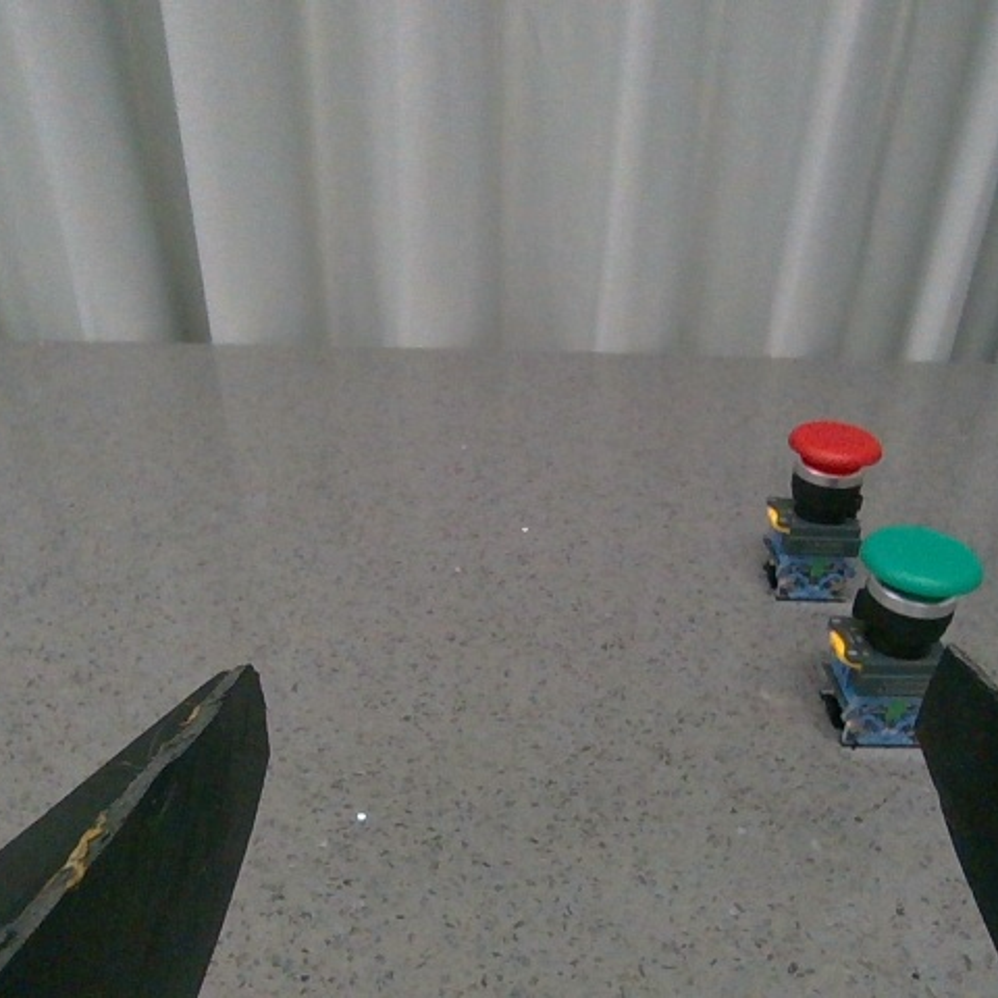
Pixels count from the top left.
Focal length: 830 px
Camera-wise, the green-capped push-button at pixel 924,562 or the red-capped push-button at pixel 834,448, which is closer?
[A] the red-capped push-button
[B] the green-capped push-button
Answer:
[B] the green-capped push-button
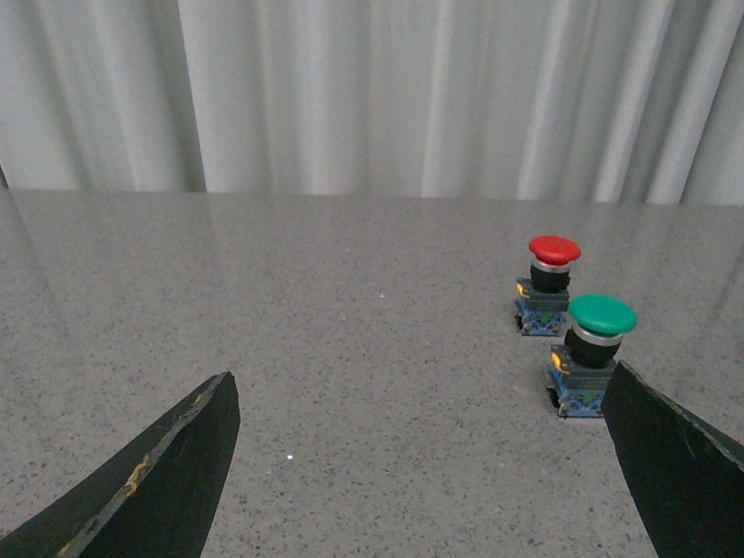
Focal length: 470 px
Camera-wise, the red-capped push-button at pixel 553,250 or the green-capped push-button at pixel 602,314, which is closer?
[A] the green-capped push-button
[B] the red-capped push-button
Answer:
[A] the green-capped push-button
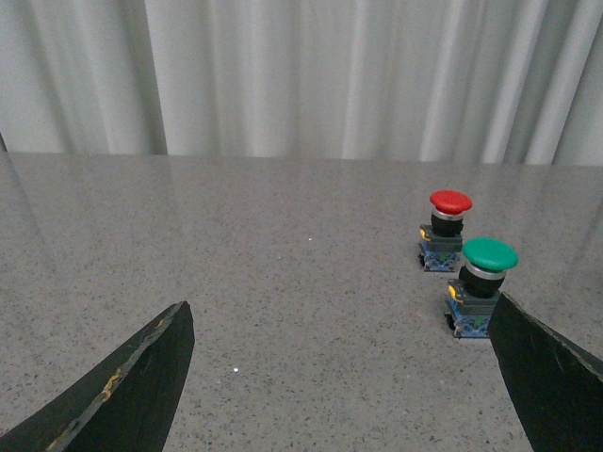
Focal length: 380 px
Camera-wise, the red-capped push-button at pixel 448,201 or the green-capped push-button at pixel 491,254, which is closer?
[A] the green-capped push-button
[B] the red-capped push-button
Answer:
[A] the green-capped push-button
